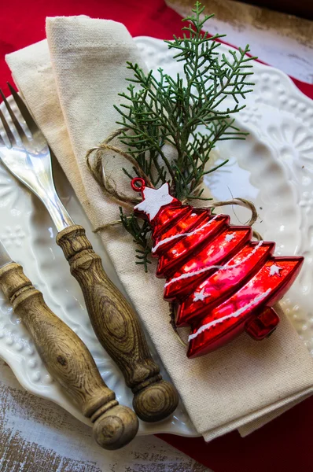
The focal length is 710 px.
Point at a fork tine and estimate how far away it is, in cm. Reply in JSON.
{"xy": [23, 110], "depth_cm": 41.1}
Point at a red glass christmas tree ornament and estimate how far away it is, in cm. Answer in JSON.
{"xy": [213, 271], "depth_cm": 34.1}
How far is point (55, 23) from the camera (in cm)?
38.8
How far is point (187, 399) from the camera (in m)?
0.353
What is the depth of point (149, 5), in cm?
48.0
